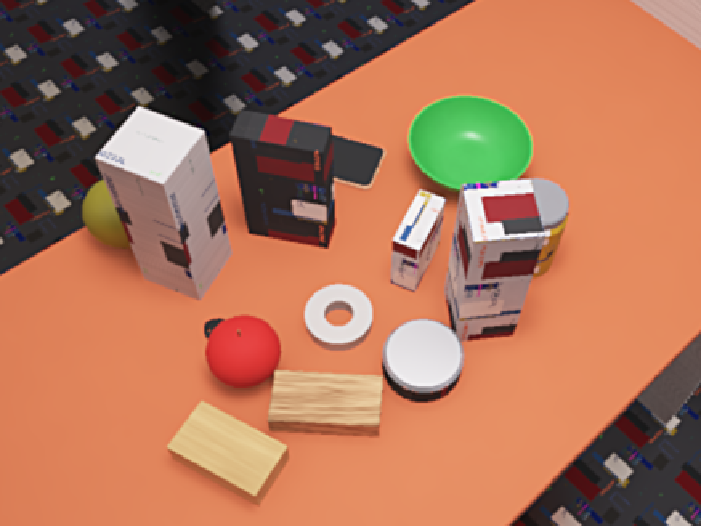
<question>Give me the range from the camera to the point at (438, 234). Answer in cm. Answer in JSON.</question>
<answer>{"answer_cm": 94}</answer>
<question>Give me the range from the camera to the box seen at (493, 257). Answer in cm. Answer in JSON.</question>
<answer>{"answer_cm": 77}</answer>
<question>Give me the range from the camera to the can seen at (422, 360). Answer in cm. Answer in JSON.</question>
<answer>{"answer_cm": 86}</answer>
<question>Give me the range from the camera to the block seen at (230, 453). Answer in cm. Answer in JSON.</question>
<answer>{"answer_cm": 81}</answer>
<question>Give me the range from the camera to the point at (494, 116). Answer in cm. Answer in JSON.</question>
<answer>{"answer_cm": 104}</answer>
